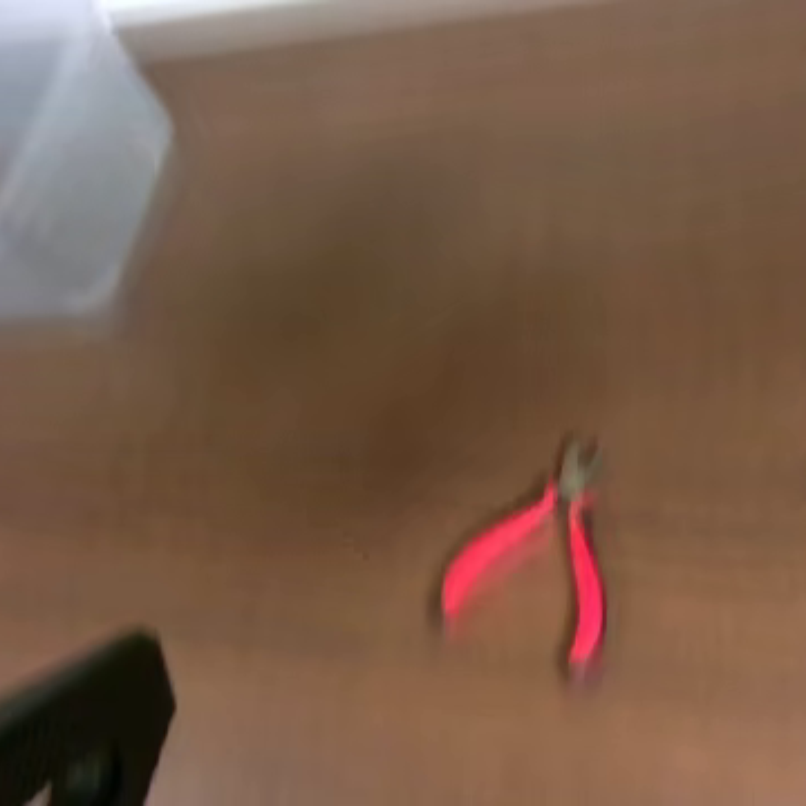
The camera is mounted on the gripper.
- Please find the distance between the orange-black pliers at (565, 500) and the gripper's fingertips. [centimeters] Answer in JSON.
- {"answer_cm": 25.0}
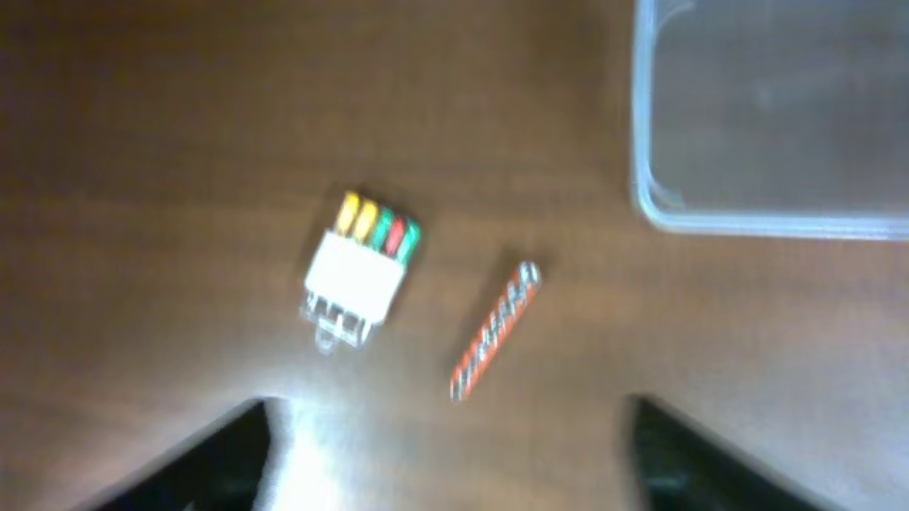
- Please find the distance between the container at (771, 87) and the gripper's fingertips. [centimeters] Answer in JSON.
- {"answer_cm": 35.0}
